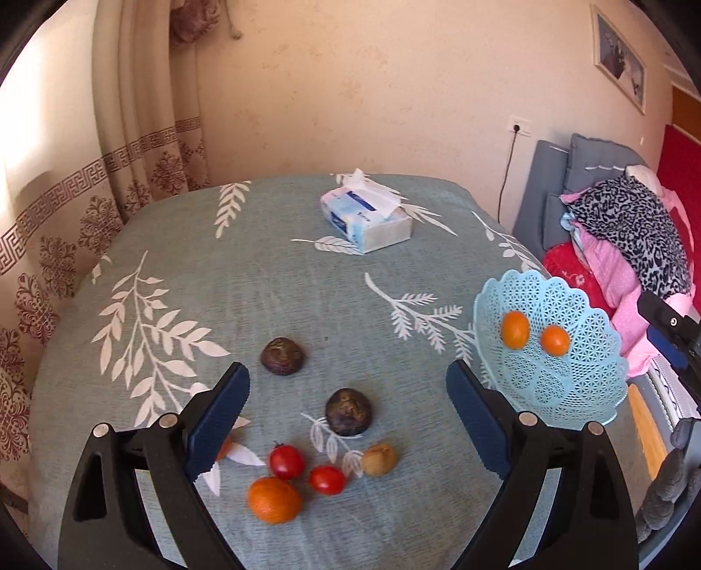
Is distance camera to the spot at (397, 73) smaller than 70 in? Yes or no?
yes

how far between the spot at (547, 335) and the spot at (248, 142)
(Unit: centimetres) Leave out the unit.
115.5

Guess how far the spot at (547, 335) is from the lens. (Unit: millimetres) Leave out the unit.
246

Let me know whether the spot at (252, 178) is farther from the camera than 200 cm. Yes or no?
no

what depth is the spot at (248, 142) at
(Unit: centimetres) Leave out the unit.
94.2

